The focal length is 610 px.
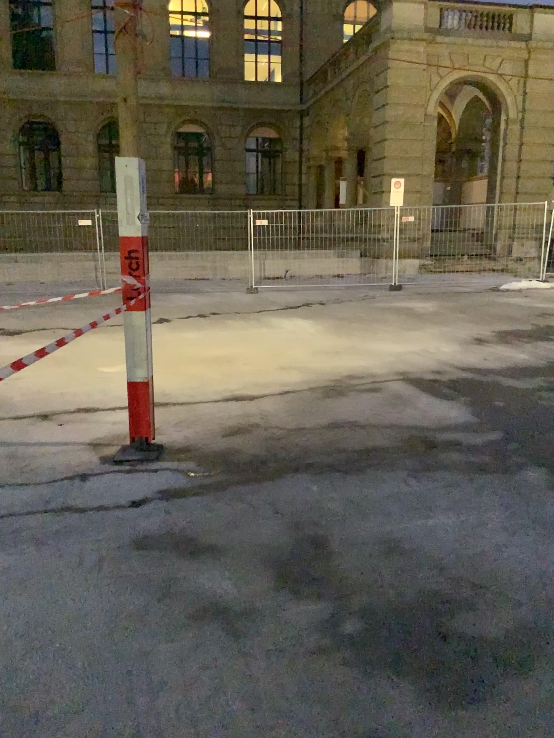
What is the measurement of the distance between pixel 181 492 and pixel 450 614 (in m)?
1.78

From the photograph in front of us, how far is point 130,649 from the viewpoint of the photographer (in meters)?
2.31

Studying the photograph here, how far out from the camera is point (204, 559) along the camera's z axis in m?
2.93

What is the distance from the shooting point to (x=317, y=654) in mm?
2252

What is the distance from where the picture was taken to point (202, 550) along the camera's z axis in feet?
9.88

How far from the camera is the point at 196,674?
2170 mm

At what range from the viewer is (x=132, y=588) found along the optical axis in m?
2.70

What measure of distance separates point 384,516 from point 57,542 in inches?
67.2

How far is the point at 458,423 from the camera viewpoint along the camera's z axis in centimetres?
477

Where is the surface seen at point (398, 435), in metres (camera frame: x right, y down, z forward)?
(0.91, 0.56, 4.57)

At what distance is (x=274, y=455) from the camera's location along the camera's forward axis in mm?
4266

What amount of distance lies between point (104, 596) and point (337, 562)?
106cm

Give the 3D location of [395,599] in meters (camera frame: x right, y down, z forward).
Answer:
(0.50, 1.00, 2.57)

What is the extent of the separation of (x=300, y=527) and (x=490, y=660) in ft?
4.01

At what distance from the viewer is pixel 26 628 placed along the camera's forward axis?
245cm

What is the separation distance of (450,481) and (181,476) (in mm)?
1677

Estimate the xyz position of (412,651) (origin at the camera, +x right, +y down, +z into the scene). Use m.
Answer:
(0.50, 1.07, 2.25)
